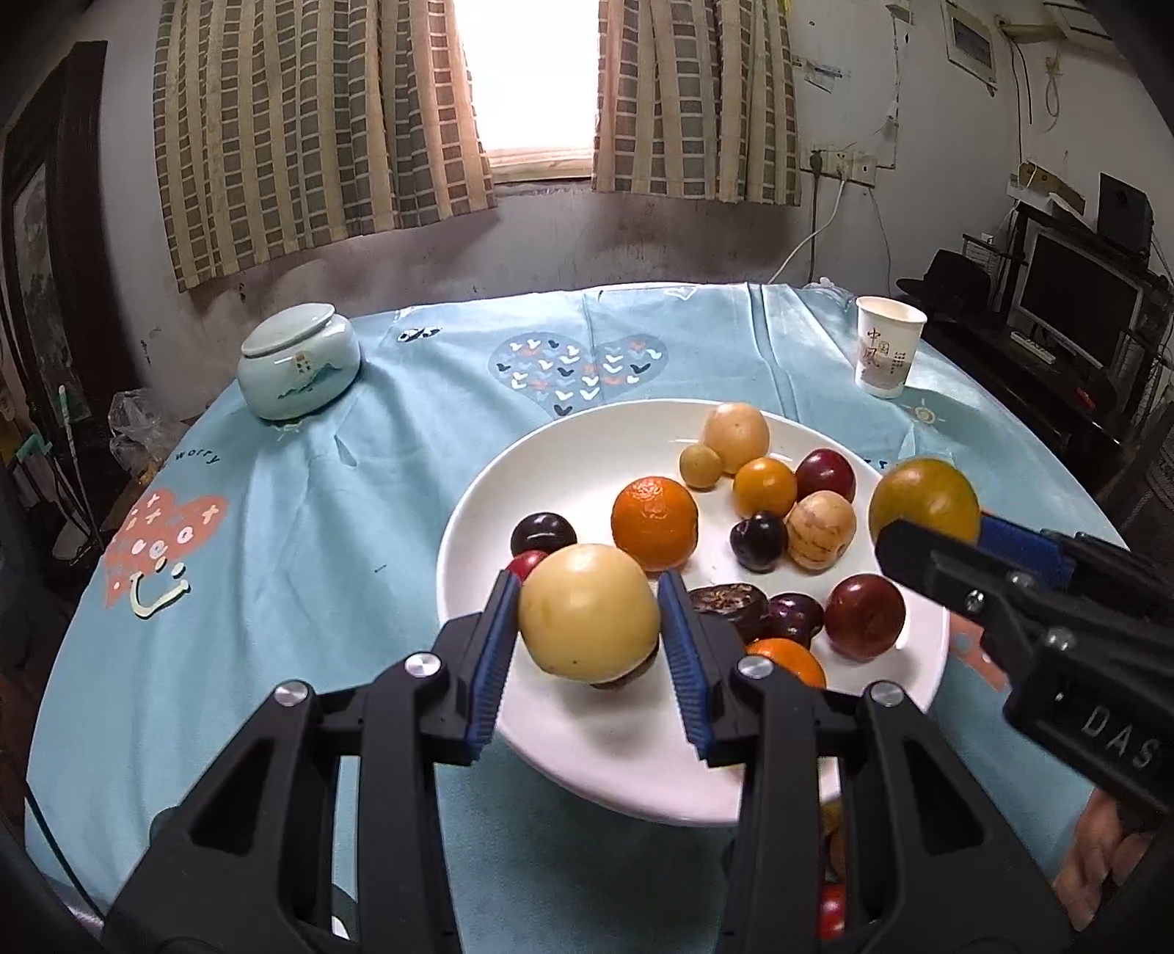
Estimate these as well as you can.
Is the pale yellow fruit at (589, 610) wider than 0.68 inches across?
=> yes
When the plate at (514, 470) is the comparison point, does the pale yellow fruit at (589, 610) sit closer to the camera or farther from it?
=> closer
